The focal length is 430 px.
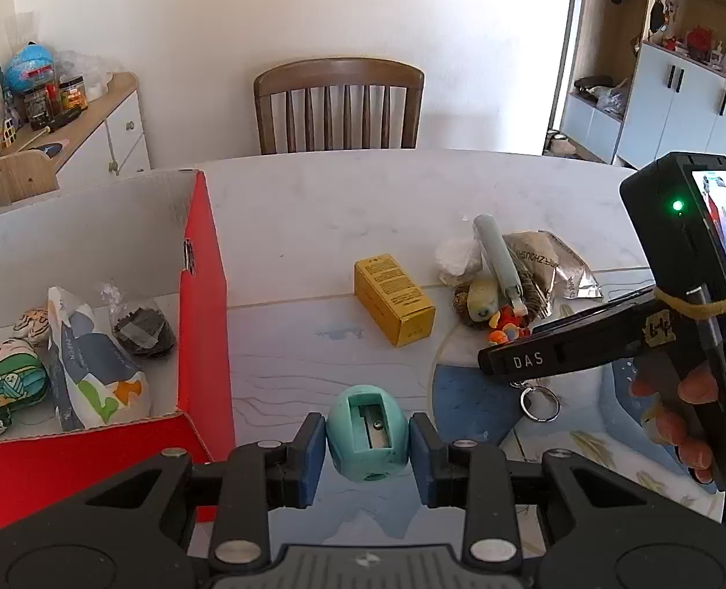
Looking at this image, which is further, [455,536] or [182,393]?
[455,536]

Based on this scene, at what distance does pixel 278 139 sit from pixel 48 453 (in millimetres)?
1101

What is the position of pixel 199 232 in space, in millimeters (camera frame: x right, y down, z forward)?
(-101, -39, 254)

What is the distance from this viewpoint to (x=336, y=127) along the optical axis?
115.5 centimetres

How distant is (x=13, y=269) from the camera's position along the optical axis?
11.14 inches

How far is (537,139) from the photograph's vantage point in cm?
137.5

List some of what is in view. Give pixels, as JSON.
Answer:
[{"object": "red box", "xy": [203, 304]}]

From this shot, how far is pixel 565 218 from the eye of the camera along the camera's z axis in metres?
0.478

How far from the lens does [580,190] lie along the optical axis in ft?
1.789

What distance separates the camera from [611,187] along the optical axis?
566mm

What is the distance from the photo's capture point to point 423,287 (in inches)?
14.47

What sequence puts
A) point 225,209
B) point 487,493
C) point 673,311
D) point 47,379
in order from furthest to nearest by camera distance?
point 225,209
point 47,379
point 673,311
point 487,493

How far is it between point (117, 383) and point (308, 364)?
13.1cm

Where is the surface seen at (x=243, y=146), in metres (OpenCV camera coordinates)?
(-0.345, -0.433, 1.182)

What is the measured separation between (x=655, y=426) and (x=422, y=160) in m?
0.465

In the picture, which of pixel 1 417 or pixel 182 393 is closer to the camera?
pixel 182 393

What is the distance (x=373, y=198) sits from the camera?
0.481m

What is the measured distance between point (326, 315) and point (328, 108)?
0.942m
